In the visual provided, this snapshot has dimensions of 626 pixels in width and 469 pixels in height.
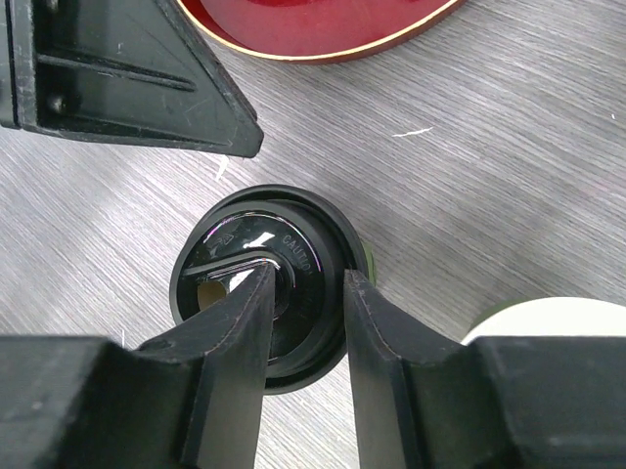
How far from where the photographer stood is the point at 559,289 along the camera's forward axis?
22.2cm

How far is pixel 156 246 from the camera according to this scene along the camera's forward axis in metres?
0.324

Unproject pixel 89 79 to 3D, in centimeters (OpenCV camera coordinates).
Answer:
(-7.6, -5.2, 12.8)

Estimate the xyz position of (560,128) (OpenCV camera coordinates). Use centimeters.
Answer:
(14.7, -6.3, 22.6)

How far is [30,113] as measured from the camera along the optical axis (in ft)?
0.380

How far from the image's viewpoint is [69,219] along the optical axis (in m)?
0.361

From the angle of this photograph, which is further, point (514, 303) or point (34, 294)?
point (34, 294)

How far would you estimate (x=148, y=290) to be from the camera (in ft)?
1.065

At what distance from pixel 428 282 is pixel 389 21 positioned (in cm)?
17.9

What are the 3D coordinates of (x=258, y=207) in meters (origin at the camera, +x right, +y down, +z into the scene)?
(-0.022, -0.011, 0.154)

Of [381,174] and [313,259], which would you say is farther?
[381,174]

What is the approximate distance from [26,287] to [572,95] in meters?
0.484

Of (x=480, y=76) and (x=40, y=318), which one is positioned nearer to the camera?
(x=480, y=76)

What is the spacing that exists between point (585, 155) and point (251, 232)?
0.658ft

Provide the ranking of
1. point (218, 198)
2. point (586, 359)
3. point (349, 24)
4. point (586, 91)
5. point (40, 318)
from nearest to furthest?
point (586, 359), point (586, 91), point (349, 24), point (218, 198), point (40, 318)

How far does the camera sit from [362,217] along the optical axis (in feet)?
0.868

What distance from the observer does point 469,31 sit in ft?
0.809

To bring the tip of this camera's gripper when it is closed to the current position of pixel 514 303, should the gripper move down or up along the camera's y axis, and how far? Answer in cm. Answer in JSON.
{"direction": "down", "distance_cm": 2.3}

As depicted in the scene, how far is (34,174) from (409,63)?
1.215ft

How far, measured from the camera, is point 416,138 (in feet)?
0.836

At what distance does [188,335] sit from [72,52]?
0.343 feet

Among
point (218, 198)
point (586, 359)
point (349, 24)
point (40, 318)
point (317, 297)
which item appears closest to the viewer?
point (586, 359)

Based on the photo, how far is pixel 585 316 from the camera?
0.413 feet

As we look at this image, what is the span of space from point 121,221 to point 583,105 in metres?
0.355

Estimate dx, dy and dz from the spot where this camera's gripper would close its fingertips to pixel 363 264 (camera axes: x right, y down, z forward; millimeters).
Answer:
(23, -5, 9)

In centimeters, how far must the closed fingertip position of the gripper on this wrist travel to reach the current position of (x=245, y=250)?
2.7

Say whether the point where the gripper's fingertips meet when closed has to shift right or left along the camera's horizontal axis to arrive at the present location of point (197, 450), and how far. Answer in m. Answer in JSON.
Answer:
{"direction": "left", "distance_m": 0.017}
